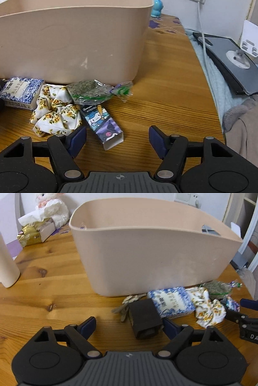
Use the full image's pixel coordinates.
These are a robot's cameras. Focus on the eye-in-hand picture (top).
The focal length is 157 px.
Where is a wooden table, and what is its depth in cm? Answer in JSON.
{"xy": [163, 81], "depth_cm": 24.7}
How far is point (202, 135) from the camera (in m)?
0.18
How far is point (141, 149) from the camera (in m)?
0.16
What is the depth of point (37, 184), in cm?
4.6
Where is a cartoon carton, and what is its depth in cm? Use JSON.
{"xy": [103, 125], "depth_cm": 15.6}
